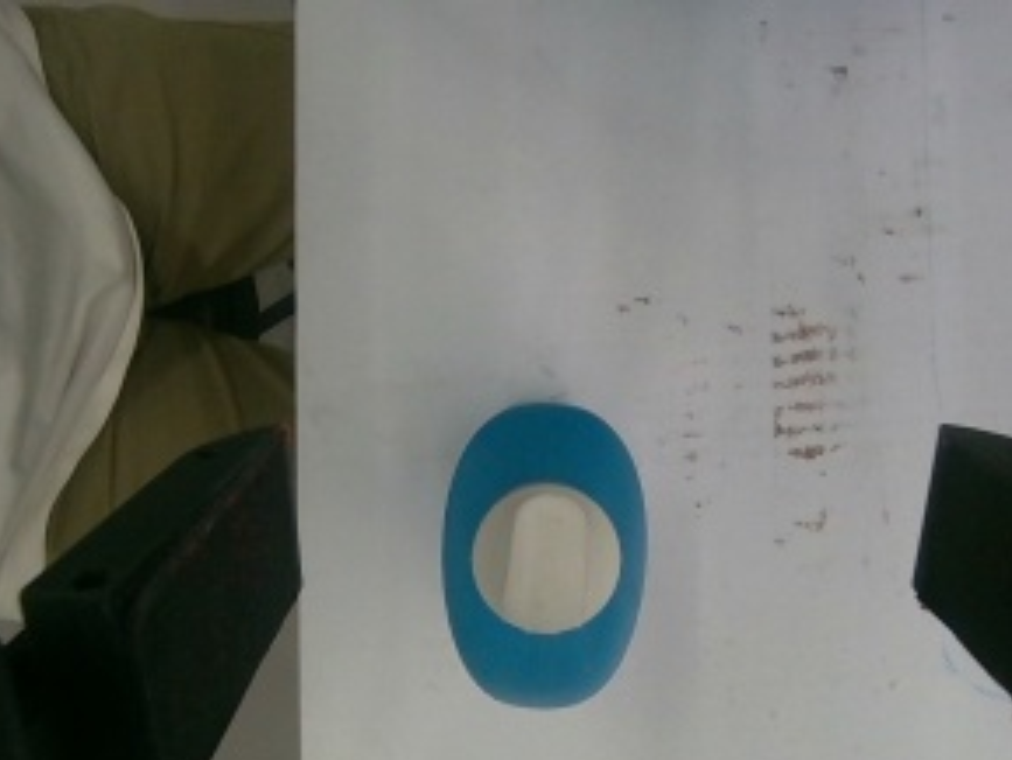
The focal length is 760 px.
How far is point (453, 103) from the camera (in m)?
0.362
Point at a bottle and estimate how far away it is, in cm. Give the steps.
Location: (548, 660)
Edge pixels: (544, 404), (544, 705)
Apparent span = 705 - 404 = 301 px
Actual span ≈ 8.0 cm
Distance from the camera = focal length · actual span / apparent span = 760 · 8.0 / 301 = 20.2 cm
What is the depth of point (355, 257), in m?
0.363
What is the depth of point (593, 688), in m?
0.206
